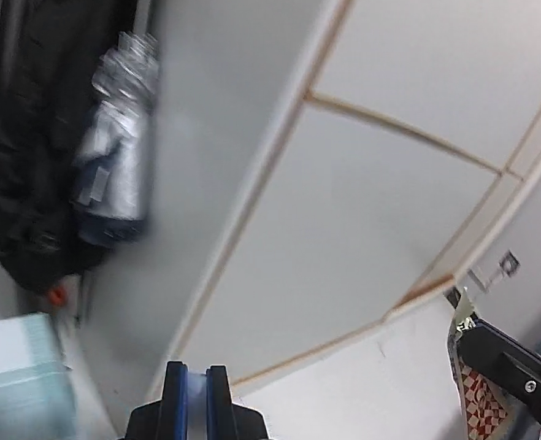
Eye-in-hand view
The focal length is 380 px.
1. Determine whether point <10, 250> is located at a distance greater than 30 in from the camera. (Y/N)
N
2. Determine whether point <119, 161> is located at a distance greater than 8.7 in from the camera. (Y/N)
Y
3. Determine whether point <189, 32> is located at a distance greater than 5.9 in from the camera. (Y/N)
Y
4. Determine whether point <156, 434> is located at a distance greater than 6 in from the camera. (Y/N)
N
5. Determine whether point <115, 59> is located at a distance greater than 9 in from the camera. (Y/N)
Y
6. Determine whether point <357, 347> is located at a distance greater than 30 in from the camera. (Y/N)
Y
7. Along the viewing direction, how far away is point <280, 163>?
approximately 12.1 in
